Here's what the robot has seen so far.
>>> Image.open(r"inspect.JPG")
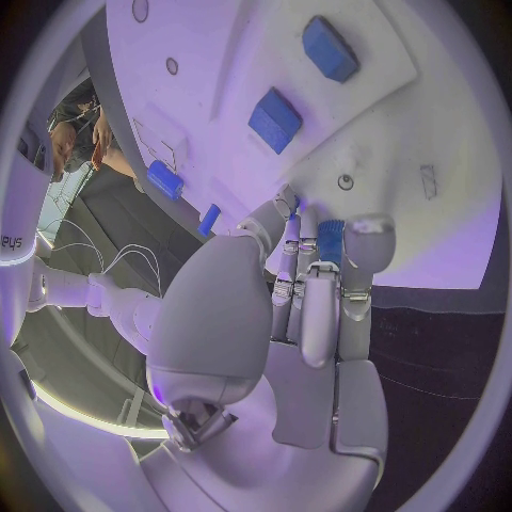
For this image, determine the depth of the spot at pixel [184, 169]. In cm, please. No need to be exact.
19
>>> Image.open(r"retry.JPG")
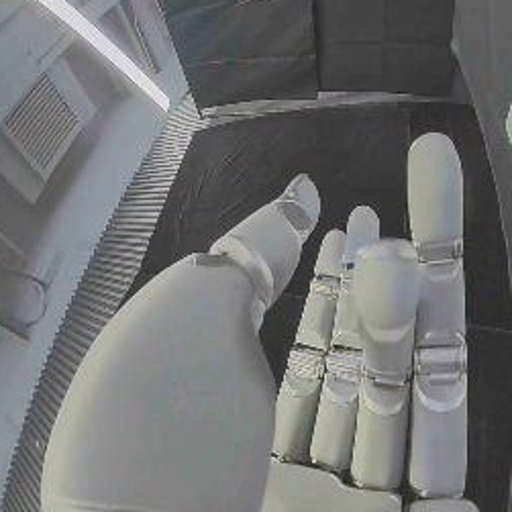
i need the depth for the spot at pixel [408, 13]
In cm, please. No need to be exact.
81
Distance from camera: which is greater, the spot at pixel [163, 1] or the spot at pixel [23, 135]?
spot at pixel [23, 135]
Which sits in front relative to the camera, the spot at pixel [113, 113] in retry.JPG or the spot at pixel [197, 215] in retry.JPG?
spot at pixel [197, 215] in retry.JPG
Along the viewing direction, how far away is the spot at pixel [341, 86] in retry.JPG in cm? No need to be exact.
114
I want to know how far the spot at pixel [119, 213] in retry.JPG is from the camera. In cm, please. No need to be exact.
143
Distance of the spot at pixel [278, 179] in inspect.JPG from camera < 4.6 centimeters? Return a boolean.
False
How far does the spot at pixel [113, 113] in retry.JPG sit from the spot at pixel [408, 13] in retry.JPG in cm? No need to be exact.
189
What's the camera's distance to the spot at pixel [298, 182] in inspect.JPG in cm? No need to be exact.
11
